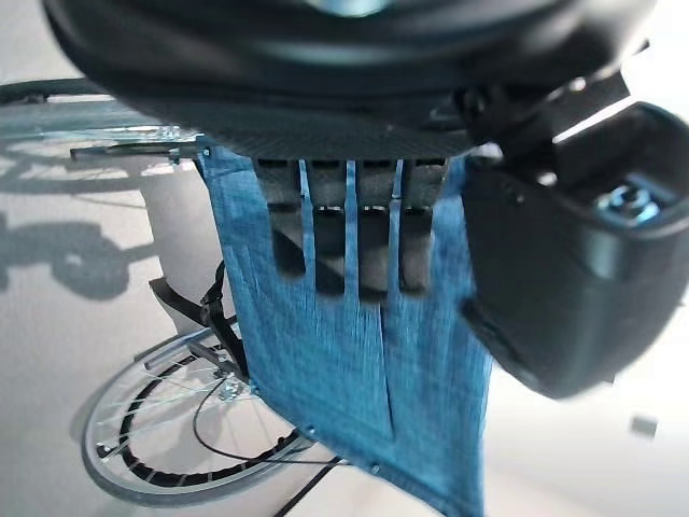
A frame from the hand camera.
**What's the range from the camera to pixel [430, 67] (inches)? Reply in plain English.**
The distance from the camera to pixel [430, 67] is 1.9 in.

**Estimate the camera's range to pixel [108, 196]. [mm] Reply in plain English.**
Relative to the camera, pixel [108, 196] sits at a depth of 692 mm.

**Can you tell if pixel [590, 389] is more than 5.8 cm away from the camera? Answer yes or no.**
Yes

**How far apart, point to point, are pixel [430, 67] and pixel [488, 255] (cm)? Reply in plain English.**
From pixel [430, 67] to pixel [488, 255] it is 4.5 cm.

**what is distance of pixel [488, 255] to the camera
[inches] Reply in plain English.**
In camera coordinates, pixel [488, 255] has a depth of 3.1 in.

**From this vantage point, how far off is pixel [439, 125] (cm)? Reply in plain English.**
The distance between the lens and pixel [439, 125] is 6.1 cm.

